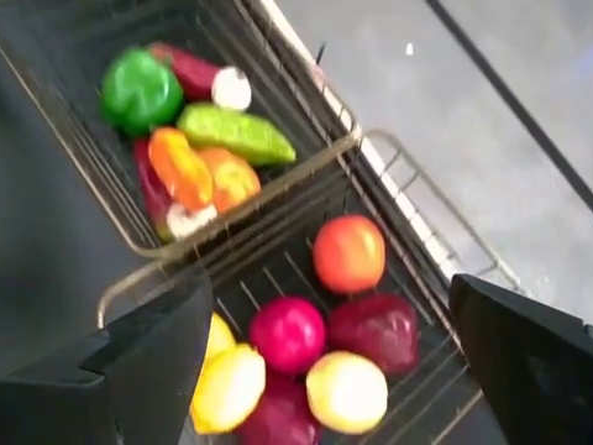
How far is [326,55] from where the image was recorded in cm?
163.1

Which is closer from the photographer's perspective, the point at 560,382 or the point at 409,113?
the point at 560,382

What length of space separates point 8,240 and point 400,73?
1589 millimetres

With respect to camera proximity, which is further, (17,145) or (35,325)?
(17,145)

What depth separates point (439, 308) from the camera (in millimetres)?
443

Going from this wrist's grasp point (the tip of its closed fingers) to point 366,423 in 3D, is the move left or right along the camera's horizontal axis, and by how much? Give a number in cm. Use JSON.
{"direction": "right", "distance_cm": 4.3}

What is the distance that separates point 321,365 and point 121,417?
286 millimetres

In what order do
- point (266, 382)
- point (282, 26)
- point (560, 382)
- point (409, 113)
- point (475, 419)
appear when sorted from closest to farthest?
1. point (560, 382)
2. point (266, 382)
3. point (475, 419)
4. point (282, 26)
5. point (409, 113)

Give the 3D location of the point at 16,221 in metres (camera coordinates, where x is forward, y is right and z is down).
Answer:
(0.404, -0.282, -0.001)

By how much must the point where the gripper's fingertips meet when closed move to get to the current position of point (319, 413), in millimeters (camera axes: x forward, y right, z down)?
(206, 6, 132)

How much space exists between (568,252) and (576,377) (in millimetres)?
1745

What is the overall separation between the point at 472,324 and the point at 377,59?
174.4cm

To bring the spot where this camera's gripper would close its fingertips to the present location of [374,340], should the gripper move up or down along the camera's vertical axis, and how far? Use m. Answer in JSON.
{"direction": "down", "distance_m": 0.086}

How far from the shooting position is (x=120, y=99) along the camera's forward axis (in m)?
0.405

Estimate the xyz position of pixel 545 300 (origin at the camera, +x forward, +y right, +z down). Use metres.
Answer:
(1.413, 0.890, 0.281)

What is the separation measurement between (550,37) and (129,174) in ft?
7.178

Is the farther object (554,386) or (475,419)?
(475,419)

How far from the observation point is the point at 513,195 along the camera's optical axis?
5.073 feet

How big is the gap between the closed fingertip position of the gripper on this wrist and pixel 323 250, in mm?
286

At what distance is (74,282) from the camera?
15.49 inches

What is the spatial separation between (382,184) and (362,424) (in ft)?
0.855

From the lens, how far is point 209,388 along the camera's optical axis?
297 millimetres

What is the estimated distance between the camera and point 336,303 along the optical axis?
16.58 inches

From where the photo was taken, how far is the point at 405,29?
175.2 centimetres

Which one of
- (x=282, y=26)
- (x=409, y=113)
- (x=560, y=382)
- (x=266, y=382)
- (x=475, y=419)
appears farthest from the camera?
(x=409, y=113)

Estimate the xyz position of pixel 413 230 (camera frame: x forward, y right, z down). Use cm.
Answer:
(45.5, 13.3, 0.9)

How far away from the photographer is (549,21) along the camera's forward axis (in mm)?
1933
